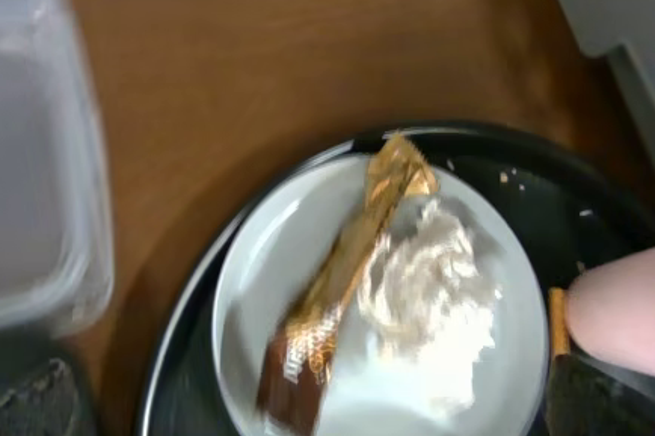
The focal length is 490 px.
Find x, y, z, in m, such that the shiny gold-brown wrapper is at the fingertip point plus (x, y, z) along the camera axes x right, y up, z forward.

(-0.009, -0.046, 0.140)

In m, how far is the pink cup from the fingertips along x, y and z, given camera axes x right, y up, z forward? Positive values mean it lies in that axis's positive direction from the fingertips.

(0.161, -0.024, 0.136)

